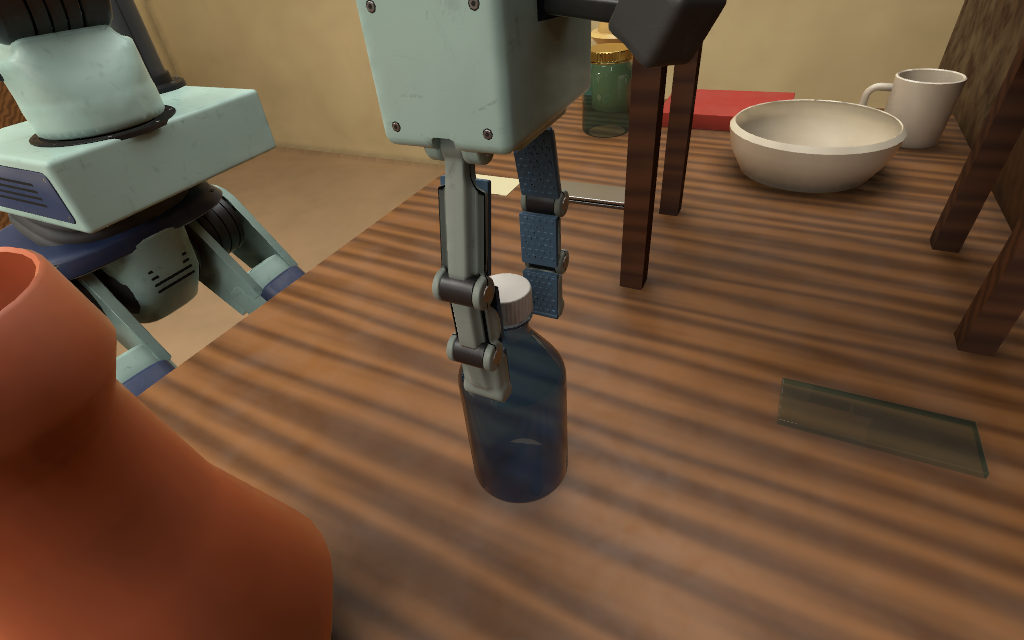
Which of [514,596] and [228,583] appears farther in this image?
[514,596]

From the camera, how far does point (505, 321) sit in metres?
0.290

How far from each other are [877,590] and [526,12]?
0.358 meters

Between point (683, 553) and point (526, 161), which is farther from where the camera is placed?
point (683, 553)

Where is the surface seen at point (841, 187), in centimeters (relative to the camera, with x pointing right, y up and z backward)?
(44.0, 17.7, -69.0)

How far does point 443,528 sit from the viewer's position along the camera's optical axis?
35.5 centimetres

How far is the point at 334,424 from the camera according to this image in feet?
1.438

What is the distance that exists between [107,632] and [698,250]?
59.2cm

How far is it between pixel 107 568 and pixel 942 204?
85.9 cm

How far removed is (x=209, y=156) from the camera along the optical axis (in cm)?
65.3

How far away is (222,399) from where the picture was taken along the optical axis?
18.65 inches

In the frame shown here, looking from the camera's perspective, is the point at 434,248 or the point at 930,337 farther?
the point at 434,248

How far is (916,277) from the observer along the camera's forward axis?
0.535 meters

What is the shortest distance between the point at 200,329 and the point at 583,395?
1.867m

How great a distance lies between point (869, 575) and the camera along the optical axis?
1.013ft

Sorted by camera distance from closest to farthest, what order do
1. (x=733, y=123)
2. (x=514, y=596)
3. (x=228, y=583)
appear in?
(x=228, y=583) → (x=514, y=596) → (x=733, y=123)

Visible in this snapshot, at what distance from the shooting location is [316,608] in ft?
0.858

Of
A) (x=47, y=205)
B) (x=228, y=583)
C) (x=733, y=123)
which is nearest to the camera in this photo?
(x=228, y=583)

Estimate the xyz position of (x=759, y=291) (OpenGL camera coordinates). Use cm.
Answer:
(25.7, 3.0, -53.8)

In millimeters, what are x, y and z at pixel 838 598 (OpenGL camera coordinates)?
(189, -162, -300)

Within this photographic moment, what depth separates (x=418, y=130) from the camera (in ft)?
0.674

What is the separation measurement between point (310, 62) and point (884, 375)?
329.3cm

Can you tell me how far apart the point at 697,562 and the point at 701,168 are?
2.076 ft
